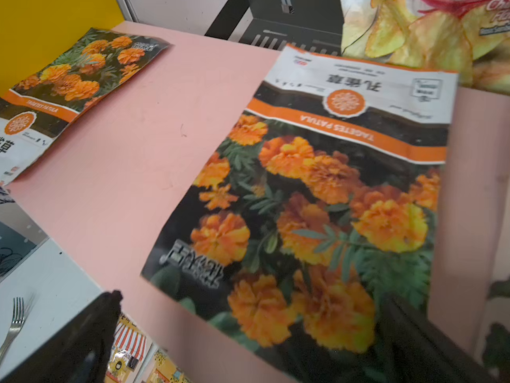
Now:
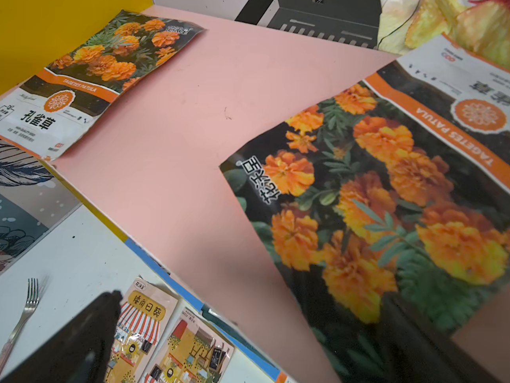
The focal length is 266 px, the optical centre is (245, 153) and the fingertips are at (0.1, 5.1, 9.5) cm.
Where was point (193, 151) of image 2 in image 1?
[145, 171]
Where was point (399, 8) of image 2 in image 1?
[360, 17]
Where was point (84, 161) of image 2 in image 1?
[39, 185]
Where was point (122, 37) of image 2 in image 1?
[89, 55]
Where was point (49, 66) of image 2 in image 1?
[14, 88]
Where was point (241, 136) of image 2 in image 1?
[194, 154]
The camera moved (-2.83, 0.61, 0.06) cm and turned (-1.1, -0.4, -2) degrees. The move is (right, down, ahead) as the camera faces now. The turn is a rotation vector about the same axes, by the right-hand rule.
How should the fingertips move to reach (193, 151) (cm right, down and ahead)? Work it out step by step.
In image 1: (145, 171)
Lens distortion: small
Without the rotation = (145, 171) rotated by (1.1, 0.4, 2) degrees = (147, 162)
Disparity in x = 147 - 193 = -46 px
Pixels from centre = 147 - 245 = -98 px
Depth = (focal length * move right - pixels from centre * move ahead) / disparity = (266 * (-2.83) - (-98) * 0.06) / (-46) = (-752.78 - (-5.88)) / (-46) = -746.9 / (-46) = 16.2 cm
Right of the camera = (x - centre x) * depth / focal length = (193 - 245) * 16.2 / 266 = -3.2 cm
Down from the camera = (y - centre y) * depth / focal length = (151 - 153) * 16.2 / 266 = -0.1 cm
From the fingertips = (right, down, depth) - fingertips = (-3.2, -0.1, 16.2) - (0.1, 5.1, 9.5) = (-3.3, -5.2, 6.7) cm
Is that point where the fingertips would close? no
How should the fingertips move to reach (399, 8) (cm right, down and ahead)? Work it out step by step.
In image 1: (360, 17)
Lens distortion: small
Without the rotation = (360, 17) rotated by (1.1, 0.4, 2) degrees = (368, 14)
Disparity in x = 368 - 399 = -31 px
Pixels from centre = 368 - 245 = 123 px
Depth = (focal length * move right - pixels from centre * move ahead) / disparity = (266 * (-2.83) - 123 * 0.06) / (-31) = (-752.78 - 7.38) / (-31) = -760.16 / (-31) = 24.5 cm
Right of the camera ≈ 14.2 cm
Down from the camera ≈ -12.4 cm
From the fingertips = (right, down, depth) - fingertips = (14.2, -12.4, 24.5) - (0.1, 5.1, 9.5) = (14.1, -17.5, 15.0) cm
Is that point where the fingertips would close? no
